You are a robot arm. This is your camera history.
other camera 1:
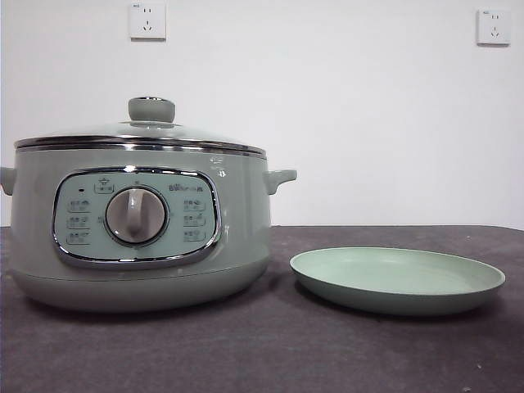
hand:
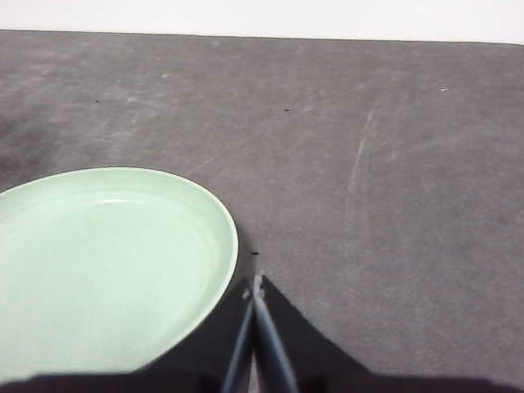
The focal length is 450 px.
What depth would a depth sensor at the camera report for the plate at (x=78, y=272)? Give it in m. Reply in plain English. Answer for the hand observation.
The camera is 0.288 m from the plate at (x=78, y=272).
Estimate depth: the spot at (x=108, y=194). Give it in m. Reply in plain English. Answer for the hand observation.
It's about 0.346 m away.
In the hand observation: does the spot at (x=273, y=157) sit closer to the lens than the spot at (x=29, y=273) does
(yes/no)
No
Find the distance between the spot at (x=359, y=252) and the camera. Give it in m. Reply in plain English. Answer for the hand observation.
It's 0.311 m away.
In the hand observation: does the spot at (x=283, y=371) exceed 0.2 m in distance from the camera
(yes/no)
No
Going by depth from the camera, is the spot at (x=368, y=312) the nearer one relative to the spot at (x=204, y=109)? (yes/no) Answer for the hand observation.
Yes
